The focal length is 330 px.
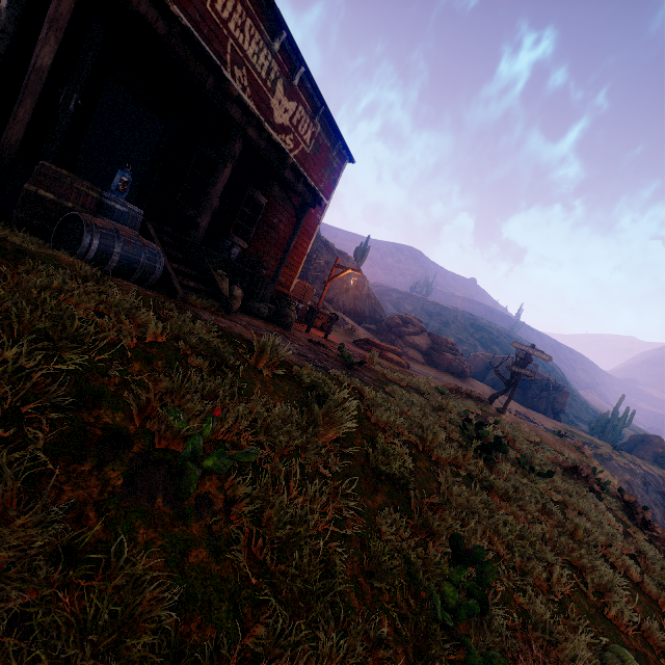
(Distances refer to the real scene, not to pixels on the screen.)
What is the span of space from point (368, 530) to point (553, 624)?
1.79m

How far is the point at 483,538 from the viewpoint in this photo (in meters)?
3.11

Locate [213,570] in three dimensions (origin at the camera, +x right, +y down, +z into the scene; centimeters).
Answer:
(-51, 102, 142)

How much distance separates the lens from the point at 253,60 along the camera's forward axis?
27.7 ft

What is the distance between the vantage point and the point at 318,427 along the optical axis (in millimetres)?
2752

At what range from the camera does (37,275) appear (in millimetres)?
2205

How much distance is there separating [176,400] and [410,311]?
213ft

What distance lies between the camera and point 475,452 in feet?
17.9

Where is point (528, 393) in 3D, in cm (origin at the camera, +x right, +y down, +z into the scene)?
(2253, 699, 3825)

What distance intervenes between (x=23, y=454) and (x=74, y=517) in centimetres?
32

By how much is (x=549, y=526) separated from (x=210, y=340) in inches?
184

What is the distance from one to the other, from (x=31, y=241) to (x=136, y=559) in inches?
119

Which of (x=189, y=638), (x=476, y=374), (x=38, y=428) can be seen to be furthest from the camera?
(x=476, y=374)

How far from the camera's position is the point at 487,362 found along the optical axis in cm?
4288

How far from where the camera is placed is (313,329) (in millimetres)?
14016

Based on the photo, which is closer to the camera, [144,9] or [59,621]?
[59,621]

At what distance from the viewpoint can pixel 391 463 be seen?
10.6 feet

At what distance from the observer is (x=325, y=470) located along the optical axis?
2.47m

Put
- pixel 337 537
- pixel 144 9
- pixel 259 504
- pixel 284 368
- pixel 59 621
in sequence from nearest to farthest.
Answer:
pixel 59 621, pixel 259 504, pixel 337 537, pixel 284 368, pixel 144 9

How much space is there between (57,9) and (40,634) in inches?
240

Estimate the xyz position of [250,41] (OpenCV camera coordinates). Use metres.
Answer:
(-2.01, -7.18, 8.19)

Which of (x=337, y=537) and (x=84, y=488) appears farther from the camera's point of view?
(x=337, y=537)

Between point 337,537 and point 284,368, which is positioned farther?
point 284,368
